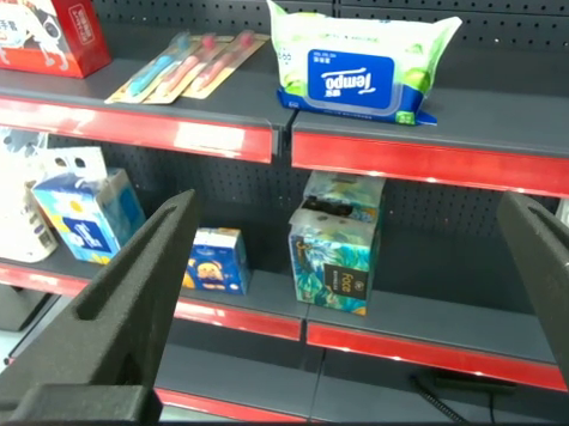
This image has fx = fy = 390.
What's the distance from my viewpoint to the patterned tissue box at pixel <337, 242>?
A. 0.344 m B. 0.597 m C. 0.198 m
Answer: B. 0.597 m
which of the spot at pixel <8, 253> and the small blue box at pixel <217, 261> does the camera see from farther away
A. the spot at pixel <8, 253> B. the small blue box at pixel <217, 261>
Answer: A. the spot at pixel <8, 253>
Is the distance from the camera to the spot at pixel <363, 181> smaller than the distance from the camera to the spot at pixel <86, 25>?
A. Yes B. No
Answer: B. No
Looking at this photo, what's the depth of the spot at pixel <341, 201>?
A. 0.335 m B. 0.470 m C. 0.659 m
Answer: C. 0.659 m
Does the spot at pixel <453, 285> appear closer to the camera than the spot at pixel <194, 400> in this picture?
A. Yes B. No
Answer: A. Yes
